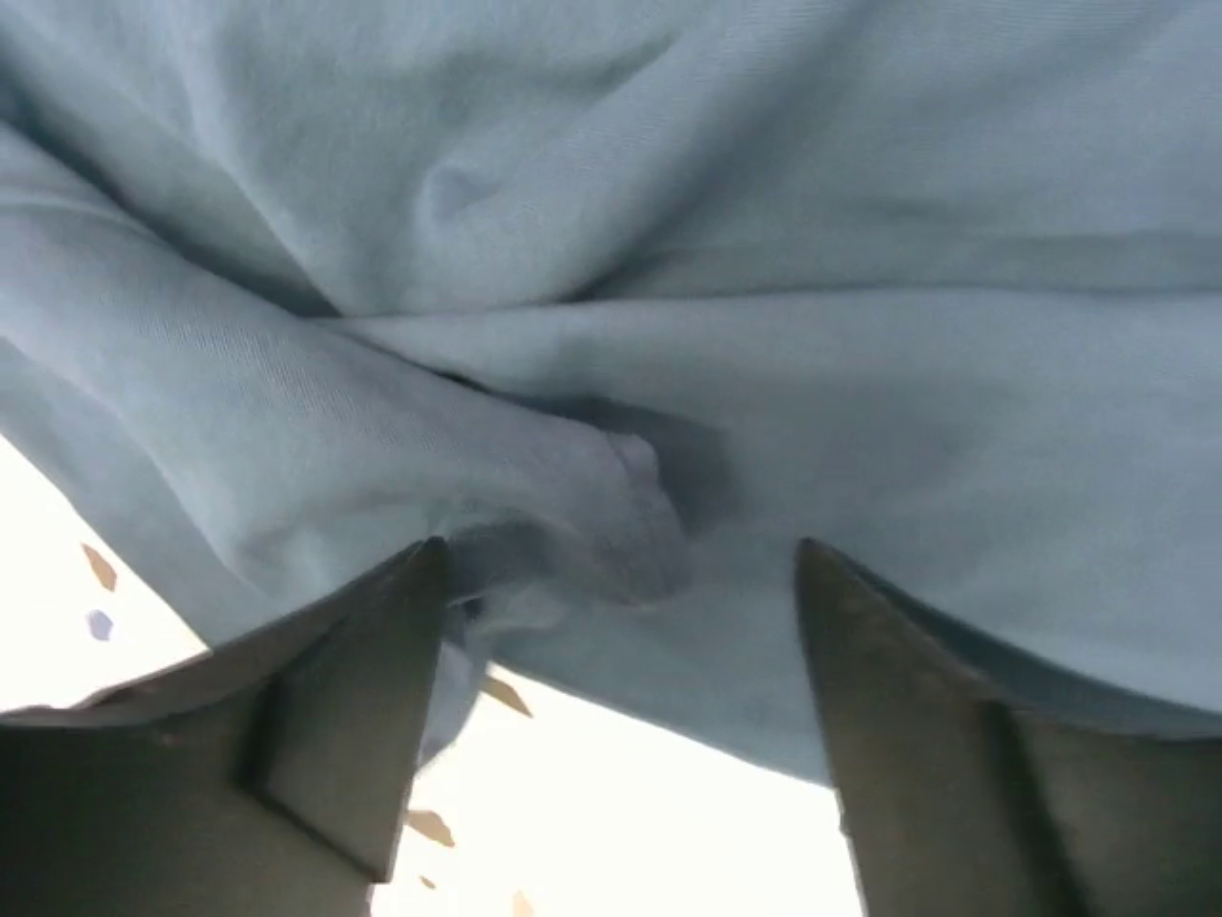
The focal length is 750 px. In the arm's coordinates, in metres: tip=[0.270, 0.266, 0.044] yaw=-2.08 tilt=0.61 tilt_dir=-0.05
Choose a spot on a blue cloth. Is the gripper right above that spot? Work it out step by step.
Blue cloth: pixel (594, 518)
Going straight down, the gripper lands at: (630, 545)
Error right in the image ≈ -0.006 m
Error up in the image ≈ 0.007 m
Image right, in the arm's axes = (cos(yaw), sin(yaw)) = (cos(-2.08), sin(-2.08)) = (-0.487, -0.873)
Image up, in the arm's axes = (-sin(yaw), cos(yaw)) = (0.873, -0.487)
Move = error right * image right + error up * image up = -0.006 * (-0.487, -0.873) + 0.007 * (0.873, -0.487) = (0.009, 0.002) m
Goal = tip + move = (0.270, 0.266) + (0.009, 0.002) = (0.279, 0.268) m
Distance to move = sqrt(0.009^2 + 0.002^2) = 0.009 m
Lined up (within 0.02 m)? 0.009 < 0.02, so yes
